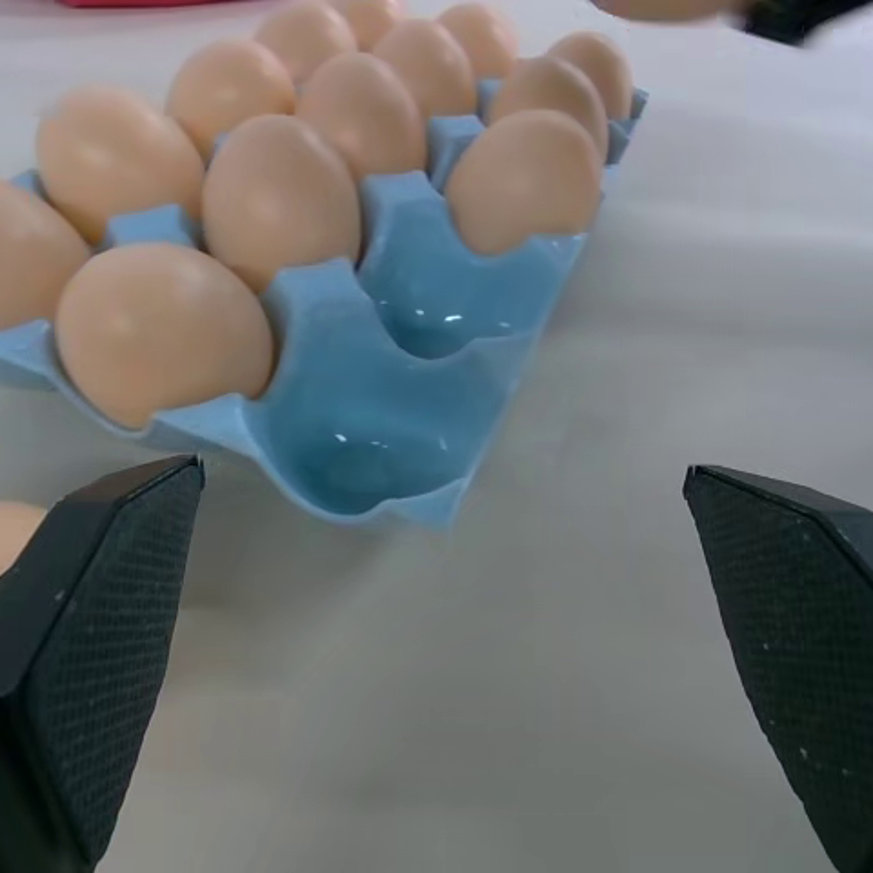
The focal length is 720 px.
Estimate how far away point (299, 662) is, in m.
0.12
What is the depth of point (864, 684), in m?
0.07
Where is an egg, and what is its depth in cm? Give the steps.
Location: (115, 155)
Edge pixels: (41, 176), (190, 141)
Span in the image = √((190 − 41)² + (176 − 141)²) = 153 px
Physical span ≈ 3.7 cm
Distance from the camera = focal length × physical span ÷ span in the image = 720 × 3.7 ÷ 153 = 17.4 cm
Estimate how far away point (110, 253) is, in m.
0.14
